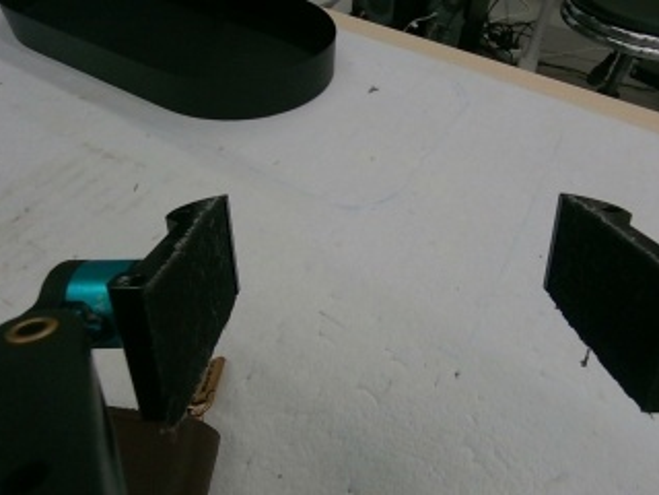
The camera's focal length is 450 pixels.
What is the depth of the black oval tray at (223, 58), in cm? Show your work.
Physical size ~ 21.3 cm
Opposite edges: (54, 59), (332, 59)
Apparent size = 332 - 54 = 278 px
Depth = focal length * physical size / apparent size = 450 * 21.3 / 278 = 34.5 cm
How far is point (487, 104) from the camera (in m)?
0.34
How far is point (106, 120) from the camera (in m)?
0.29
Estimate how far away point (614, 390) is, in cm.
18.9
